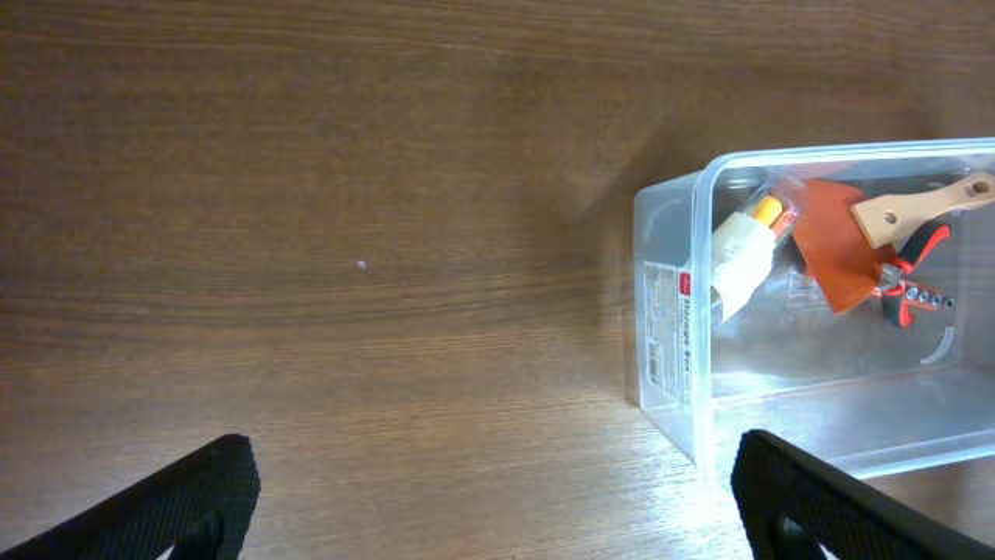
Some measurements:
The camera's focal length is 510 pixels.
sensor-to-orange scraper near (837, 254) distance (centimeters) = 35
